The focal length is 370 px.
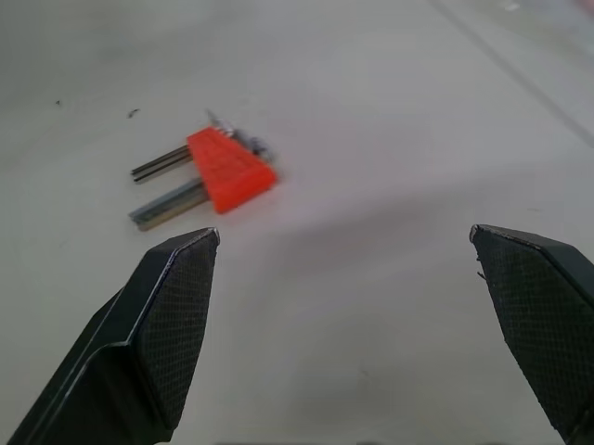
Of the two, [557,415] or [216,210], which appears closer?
[557,415]

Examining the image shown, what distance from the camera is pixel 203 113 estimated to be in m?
0.20

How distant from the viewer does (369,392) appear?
0.322 feet

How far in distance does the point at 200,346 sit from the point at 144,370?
0.02 m

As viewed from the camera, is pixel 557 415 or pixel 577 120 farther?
pixel 577 120

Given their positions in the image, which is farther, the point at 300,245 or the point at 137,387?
the point at 300,245

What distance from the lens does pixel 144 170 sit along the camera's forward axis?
0.18 metres

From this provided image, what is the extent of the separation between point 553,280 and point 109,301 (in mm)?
83

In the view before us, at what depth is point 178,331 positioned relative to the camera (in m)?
0.07

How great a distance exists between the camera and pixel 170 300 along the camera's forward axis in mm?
70

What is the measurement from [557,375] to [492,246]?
0.112 feet

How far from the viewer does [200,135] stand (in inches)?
7.40

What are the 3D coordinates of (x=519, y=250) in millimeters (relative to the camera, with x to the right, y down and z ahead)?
(50, 7, 81)

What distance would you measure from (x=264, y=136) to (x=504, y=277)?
139 mm

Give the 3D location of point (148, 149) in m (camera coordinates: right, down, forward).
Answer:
(-0.075, -0.037, 0.191)

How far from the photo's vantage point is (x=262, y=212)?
0.550ft

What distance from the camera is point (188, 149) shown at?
0.622ft

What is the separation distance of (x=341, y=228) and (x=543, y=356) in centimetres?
9.4

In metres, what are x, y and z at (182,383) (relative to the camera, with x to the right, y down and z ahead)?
(-0.022, 0.032, 0.073)

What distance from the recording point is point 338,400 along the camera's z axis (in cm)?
9.6
